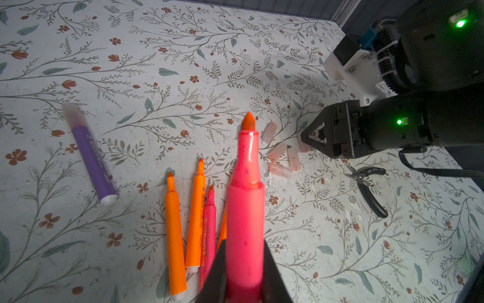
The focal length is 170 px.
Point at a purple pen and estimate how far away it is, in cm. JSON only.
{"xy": [90, 157], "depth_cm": 18.8}
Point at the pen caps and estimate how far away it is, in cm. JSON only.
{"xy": [277, 151], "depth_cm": 27.8}
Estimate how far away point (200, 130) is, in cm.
25.8
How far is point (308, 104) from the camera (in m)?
0.36
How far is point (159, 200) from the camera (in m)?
0.20
